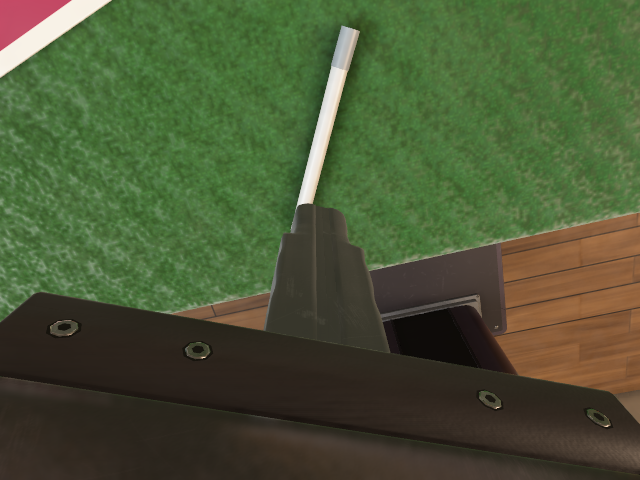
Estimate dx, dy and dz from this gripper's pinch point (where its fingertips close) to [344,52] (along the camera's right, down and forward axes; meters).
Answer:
(0.018, -0.120, 0.088)

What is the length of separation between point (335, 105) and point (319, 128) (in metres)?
0.019

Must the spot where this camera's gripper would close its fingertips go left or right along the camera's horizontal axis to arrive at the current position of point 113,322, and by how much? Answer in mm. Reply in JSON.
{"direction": "left", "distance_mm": 32}

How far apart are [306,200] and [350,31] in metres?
0.119

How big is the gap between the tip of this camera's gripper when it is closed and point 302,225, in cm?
3.0

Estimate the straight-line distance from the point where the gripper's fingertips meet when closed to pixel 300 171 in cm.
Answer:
14.2

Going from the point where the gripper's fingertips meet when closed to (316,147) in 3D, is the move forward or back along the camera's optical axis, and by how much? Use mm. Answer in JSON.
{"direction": "forward", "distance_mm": 115}

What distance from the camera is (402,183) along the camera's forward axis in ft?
1.061

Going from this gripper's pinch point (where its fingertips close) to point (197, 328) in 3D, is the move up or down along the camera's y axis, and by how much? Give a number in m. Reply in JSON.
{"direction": "down", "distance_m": 0.019}

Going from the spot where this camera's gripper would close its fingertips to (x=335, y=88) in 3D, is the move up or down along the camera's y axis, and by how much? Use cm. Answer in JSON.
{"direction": "up", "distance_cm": 10.0}

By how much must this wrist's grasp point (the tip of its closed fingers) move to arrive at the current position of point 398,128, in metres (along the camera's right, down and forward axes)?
(0.060, -0.079, 0.121)

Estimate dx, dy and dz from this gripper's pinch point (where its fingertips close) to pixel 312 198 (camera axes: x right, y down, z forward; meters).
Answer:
(-0.004, -0.028, 0.132)

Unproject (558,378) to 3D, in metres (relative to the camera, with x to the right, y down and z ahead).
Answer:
(0.767, 0.445, 1.329)

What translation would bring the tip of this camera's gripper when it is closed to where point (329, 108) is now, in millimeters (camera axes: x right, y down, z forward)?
(8, -88, 103)

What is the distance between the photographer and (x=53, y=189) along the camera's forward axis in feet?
1.058

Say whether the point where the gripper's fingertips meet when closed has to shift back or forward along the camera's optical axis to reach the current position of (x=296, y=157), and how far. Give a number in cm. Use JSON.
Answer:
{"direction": "forward", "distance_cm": 12.9}

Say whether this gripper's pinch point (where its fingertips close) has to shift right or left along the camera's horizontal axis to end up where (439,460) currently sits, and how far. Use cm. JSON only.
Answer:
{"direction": "right", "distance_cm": 1.8}

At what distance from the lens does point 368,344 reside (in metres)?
0.096

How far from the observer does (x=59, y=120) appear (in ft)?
0.991
